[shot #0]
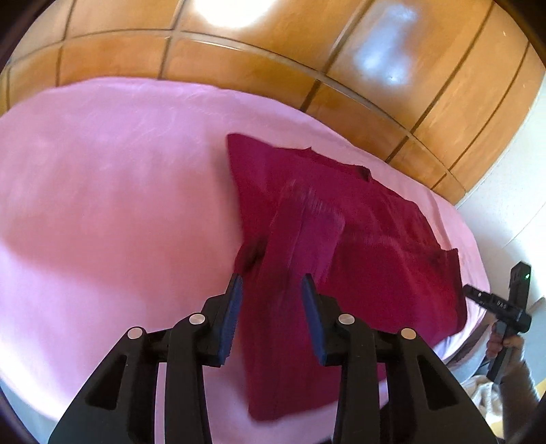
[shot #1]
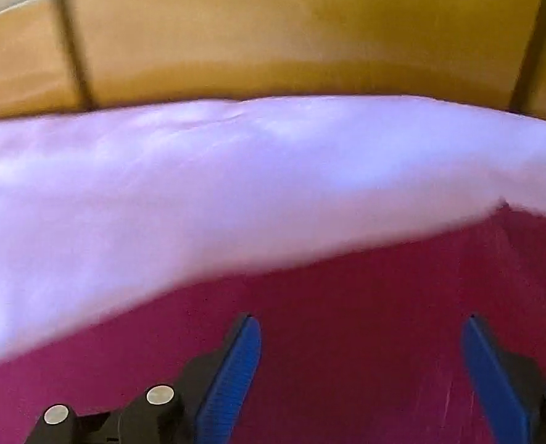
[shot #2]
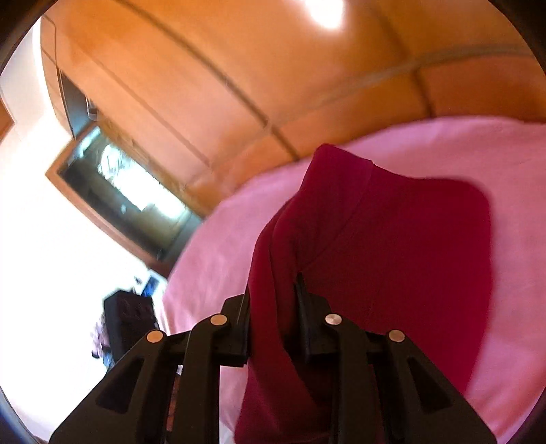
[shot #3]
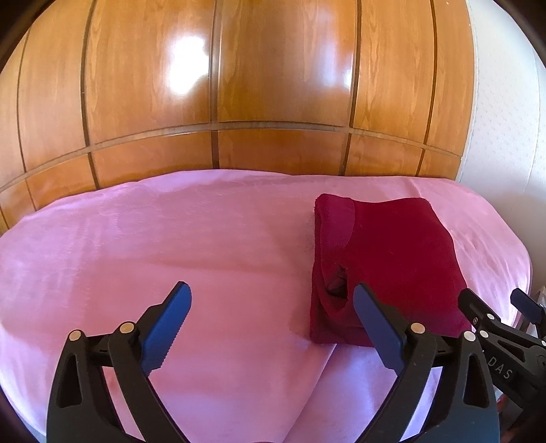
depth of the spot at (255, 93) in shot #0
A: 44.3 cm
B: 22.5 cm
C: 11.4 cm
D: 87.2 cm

A

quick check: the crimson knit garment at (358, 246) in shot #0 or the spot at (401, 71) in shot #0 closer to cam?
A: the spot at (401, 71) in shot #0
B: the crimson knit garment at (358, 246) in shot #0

B

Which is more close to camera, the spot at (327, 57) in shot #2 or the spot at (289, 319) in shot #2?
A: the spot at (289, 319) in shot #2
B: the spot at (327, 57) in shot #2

A

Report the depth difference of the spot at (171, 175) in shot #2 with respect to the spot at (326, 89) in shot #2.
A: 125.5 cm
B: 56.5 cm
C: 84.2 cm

B

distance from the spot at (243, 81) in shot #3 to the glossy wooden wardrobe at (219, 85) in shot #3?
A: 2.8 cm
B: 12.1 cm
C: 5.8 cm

C

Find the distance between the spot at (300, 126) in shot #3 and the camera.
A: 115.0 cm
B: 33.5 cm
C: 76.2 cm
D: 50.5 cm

D

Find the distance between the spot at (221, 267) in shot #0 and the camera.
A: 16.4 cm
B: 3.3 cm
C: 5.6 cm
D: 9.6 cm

A

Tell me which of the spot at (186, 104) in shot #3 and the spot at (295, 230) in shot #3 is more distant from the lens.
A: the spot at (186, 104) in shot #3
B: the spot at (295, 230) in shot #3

A

